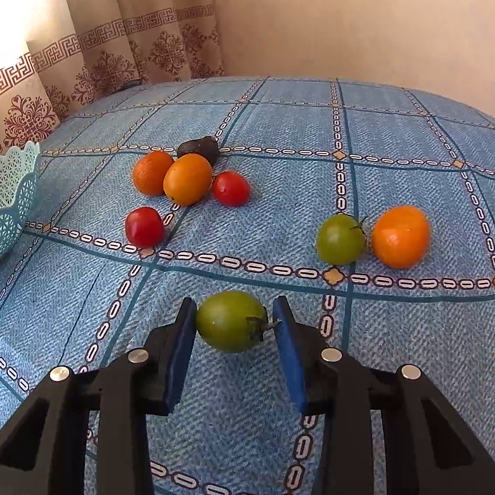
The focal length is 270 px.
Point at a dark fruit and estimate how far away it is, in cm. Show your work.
Position in the image: (199, 147)
Endpoints: (180, 144), (220, 152)
Span in pixels = sqrt((220 - 180)^2 + (152 - 144)^2) = 41 px
Real span: about 3.6 cm
Distance = focal length * real span / span in pixels = 270 * 3.6 / 41 = 23.7 cm
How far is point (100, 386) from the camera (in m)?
0.065
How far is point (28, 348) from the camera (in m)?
0.135
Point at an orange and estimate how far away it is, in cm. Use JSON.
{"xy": [400, 236], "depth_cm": 12.9}
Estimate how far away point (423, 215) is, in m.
0.133
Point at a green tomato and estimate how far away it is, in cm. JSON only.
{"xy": [339, 240], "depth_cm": 13.9}
